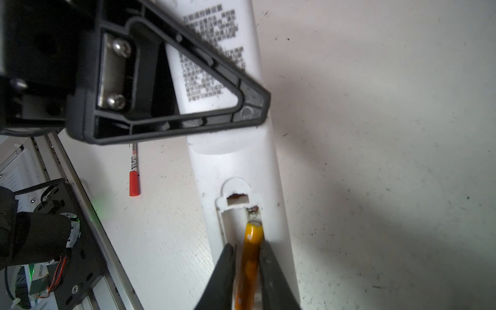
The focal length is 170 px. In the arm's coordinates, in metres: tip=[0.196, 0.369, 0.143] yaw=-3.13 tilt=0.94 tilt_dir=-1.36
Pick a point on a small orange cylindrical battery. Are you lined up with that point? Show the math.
Small orange cylindrical battery: at (254, 234)
Going straight down, the gripper lands at: (245, 251)
Offset right in the image ≈ 0.006 m
Offset up in the image ≈ 0.009 m
Image right, in the arm's axes = (cos(yaw), sin(yaw)) = (cos(-3.13), sin(-3.13)) = (-1.000, -0.012)
Image up, in the arm's axes = (-sin(yaw), cos(yaw)) = (0.012, -1.000)
Move = offset right × image right + offset up × image up = 0.006 × (-1.000, -0.012) + 0.009 × (0.012, -1.000) = (-0.006, -0.009) m
New position = tip + move = (0.196, 0.369) + (-0.006, -0.009) = (0.190, 0.360) m
Length of the move = √((-0.006)² + (-0.009)²) = 0.011 m
Lined up (within 0.02 m)? 0.011 < 0.02, so yes
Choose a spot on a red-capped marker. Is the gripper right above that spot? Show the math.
Red-capped marker: at (133, 175)
Going straight down, the gripper lands at: (245, 251)
Offset right in the image ≈ -0.227 m
Offset up in the image ≈ 0.101 m
Image right, in the arm's axes = (cos(yaw), sin(yaw)) = (cos(-3.13), sin(-3.13)) = (-1.000, -0.012)
Image up, in the arm's axes = (-sin(yaw), cos(yaw)) = (0.012, -1.000)
Move = offset right × image right + offset up × image up = -0.227 × (-1.000, -0.012) + 0.101 × (0.012, -1.000) = (0.228, -0.098) m
New position = tip + move = (0.196, 0.369) + (0.228, -0.098) = (0.424, 0.271) m
Length of the move = √(0.228² + (-0.098)²) = 0.248 m
Lined up (within 0.02 m)? 0.248 ≥ 0.02, so no
